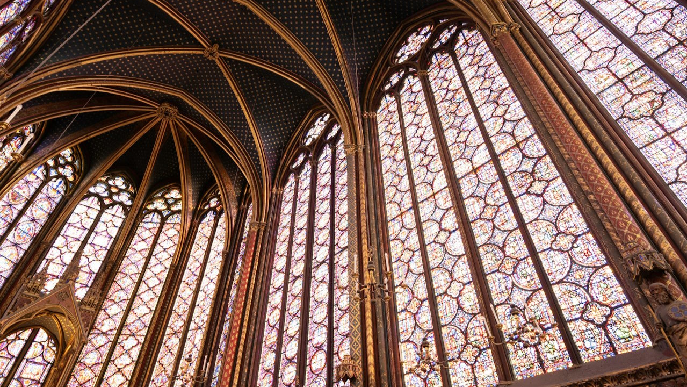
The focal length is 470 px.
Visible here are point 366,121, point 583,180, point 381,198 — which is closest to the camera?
point 583,180

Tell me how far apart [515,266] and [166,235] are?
12.9 metres

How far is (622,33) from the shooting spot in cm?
709

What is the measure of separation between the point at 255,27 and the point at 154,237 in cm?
801

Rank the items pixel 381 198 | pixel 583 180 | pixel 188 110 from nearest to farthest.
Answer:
pixel 583 180, pixel 381 198, pixel 188 110

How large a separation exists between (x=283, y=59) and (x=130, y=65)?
4.39m

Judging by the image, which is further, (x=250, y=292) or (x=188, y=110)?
(x=188, y=110)

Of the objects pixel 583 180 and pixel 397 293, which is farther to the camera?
pixel 397 293

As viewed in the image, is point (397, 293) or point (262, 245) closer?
point (397, 293)

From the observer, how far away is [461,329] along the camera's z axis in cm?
671

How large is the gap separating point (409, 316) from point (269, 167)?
8101 mm

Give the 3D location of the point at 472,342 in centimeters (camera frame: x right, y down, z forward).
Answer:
(176, 203, 650)

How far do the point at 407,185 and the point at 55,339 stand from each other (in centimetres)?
1049

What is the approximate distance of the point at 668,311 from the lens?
4374 mm

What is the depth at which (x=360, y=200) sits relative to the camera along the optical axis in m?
9.55

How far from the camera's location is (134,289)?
14.4m

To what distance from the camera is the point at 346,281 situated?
30.4 ft

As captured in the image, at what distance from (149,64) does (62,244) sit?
6118 mm

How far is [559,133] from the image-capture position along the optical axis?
6496 millimetres

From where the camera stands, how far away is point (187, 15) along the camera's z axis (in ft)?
40.5

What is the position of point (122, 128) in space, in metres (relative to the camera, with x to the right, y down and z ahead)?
(-7.65, -2.25, 16.07)

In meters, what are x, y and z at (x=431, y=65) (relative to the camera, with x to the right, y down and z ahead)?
(2.11, -3.09, 11.35)

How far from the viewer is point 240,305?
1104 centimetres
